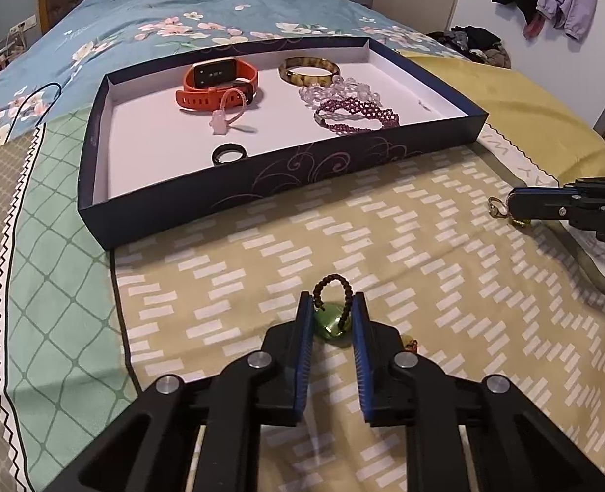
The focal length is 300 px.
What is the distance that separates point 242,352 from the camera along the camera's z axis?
0.117m

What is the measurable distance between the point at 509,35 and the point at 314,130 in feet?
6.020

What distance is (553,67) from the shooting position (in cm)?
95.1

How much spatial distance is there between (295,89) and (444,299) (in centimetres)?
21.5

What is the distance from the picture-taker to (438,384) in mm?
67

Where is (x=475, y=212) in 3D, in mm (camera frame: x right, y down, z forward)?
(114, -21, 176)

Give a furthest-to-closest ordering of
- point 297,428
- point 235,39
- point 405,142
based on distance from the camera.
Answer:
1. point 235,39
2. point 405,142
3. point 297,428

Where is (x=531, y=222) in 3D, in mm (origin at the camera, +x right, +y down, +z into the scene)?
(167, -14, 175)

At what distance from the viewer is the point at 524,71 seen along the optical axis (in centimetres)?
113.5

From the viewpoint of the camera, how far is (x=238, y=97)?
21.5cm

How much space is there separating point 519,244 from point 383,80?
0.223m

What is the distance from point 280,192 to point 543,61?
1.793 metres

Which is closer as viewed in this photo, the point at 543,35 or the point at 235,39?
the point at 235,39

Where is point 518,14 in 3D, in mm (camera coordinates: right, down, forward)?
(1177, -1281, 969)

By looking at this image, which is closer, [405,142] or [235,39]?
[405,142]

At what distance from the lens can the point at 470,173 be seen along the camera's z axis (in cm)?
20.1

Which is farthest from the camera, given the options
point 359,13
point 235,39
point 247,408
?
point 359,13

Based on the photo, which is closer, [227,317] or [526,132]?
[227,317]

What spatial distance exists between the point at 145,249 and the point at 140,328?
0.043 m

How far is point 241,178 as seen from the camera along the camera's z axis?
0.482ft

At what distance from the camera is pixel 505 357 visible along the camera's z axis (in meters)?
0.119

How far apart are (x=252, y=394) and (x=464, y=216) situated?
16.4 cm

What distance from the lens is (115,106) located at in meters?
0.220
